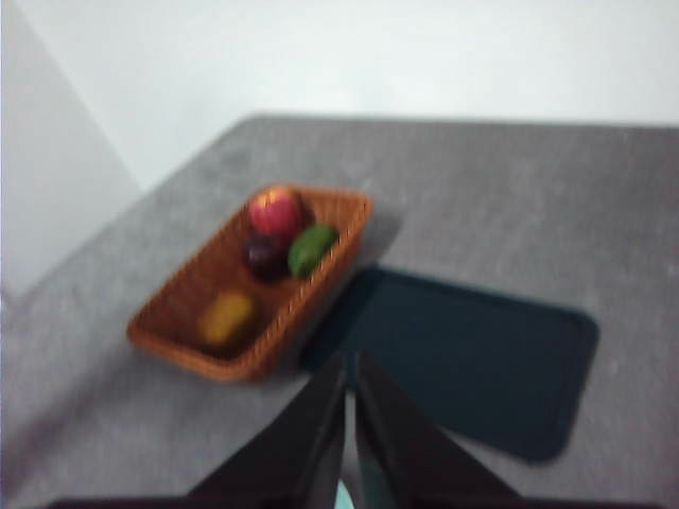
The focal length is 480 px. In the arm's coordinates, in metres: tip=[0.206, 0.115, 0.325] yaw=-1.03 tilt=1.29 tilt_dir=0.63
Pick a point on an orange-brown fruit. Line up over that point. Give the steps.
Orange-brown fruit: at (225, 316)
Going straight down, the gripper lands: below the image
Gap right in the image ≈ -0.212 m
Gap up in the image ≈ 0.290 m
Image right, in the arm's axes = (cos(yaw), sin(yaw)) = (cos(-1.03), sin(-1.03)) = (0.515, -0.857)
Image up, in the arm's axes = (-sin(yaw), cos(yaw)) = (0.857, 0.515)
Move = gap right × image right + gap up × image up = -0.212 × (0.515, -0.857) + 0.290 × (0.857, 0.515) = (0.139, 0.331) m
Goal = tip + move = (0.206, 0.115) + (0.139, 0.331) = (0.345, 0.446) m
Distance to move = √(0.139² + 0.331²) = 0.359 m
Lined up before the move (within 0.02 m)? 0.359 ≥ 0.02, so no
